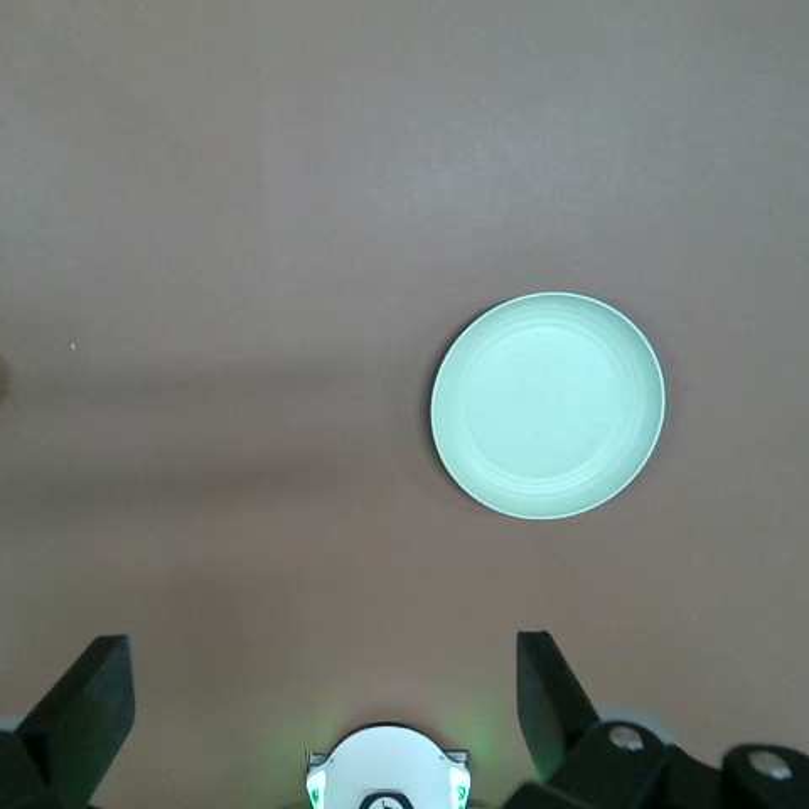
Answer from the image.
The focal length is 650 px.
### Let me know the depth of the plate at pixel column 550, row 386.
25.3 inches

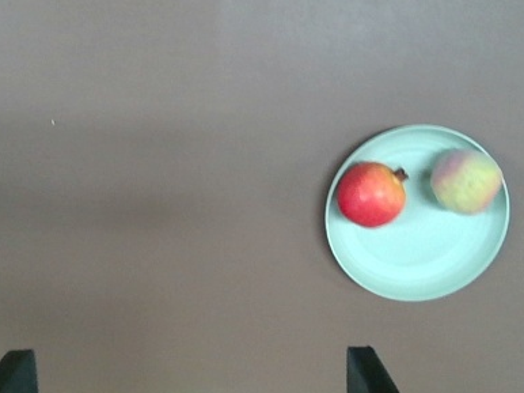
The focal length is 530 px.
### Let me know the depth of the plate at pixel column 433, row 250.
26.5 inches

